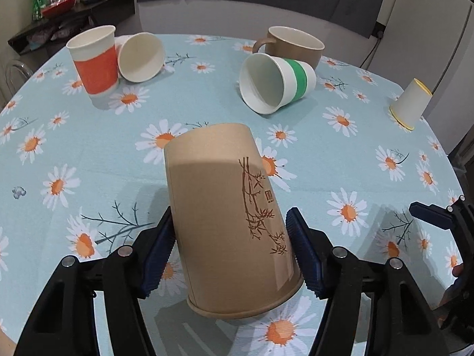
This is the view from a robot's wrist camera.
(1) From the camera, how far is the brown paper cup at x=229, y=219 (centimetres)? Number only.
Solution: 8.3
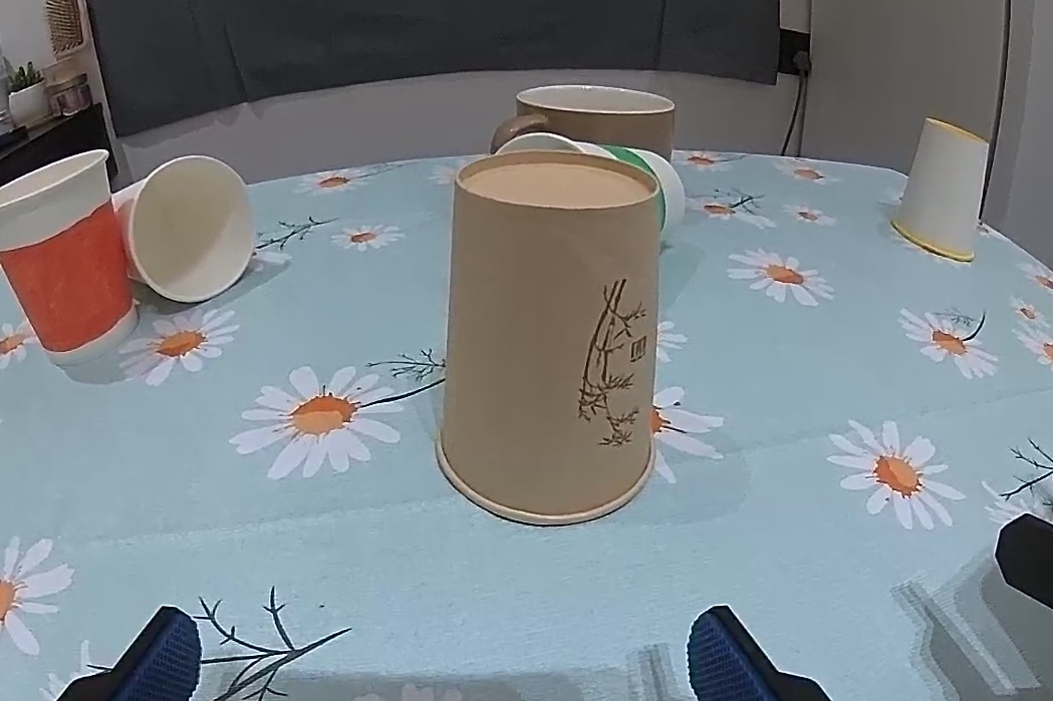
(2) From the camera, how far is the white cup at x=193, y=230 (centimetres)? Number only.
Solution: 28.8
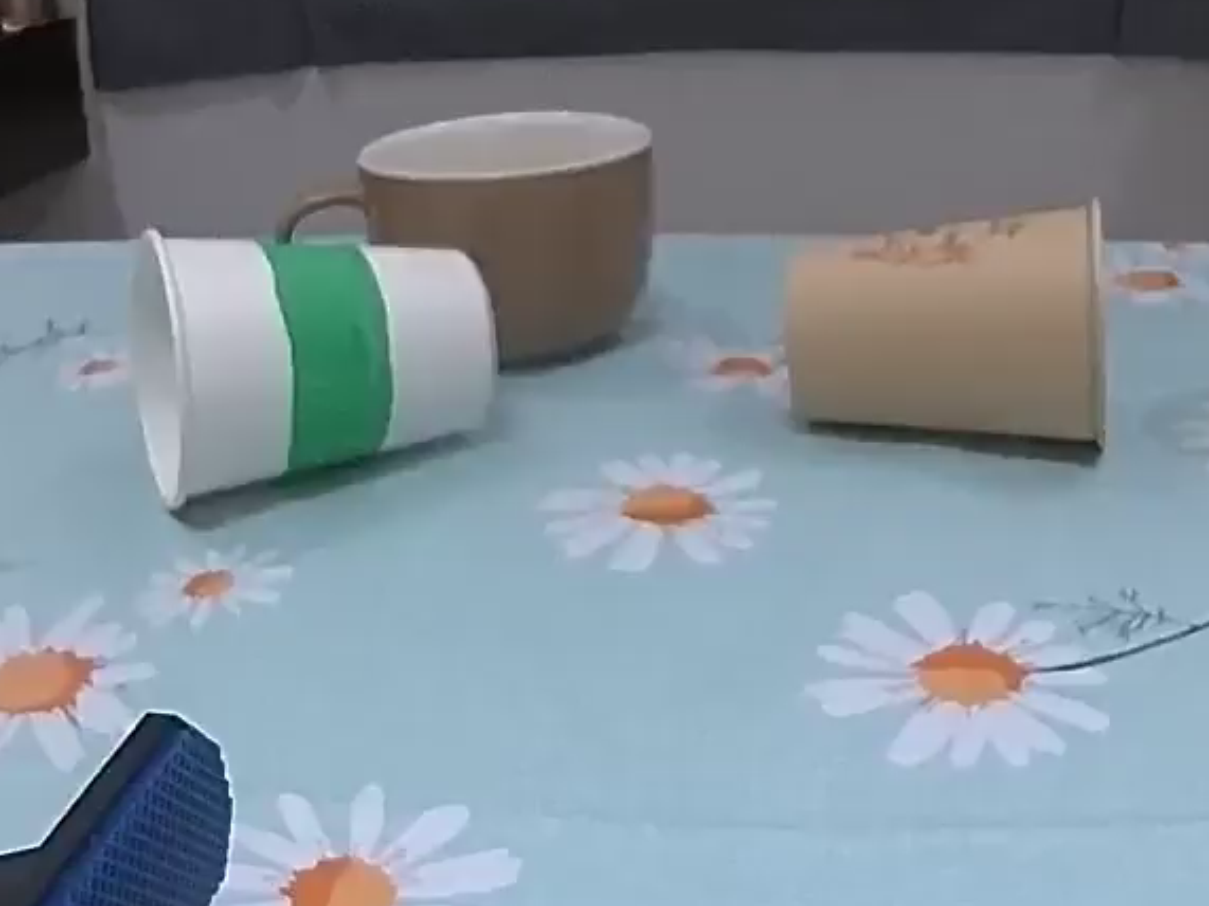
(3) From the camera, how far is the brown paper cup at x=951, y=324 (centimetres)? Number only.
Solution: 34.1
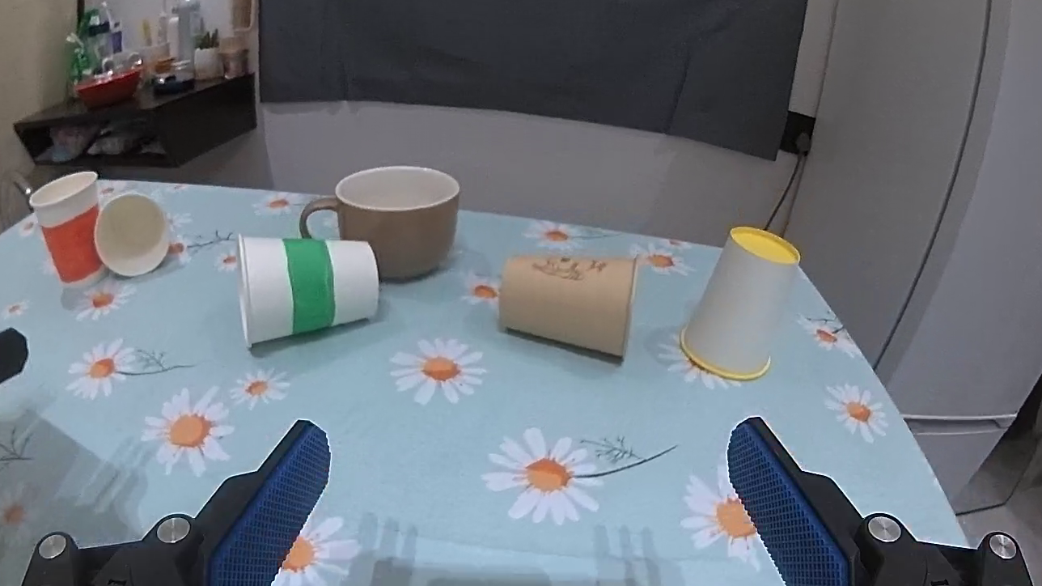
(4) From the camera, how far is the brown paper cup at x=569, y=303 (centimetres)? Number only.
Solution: 31.1
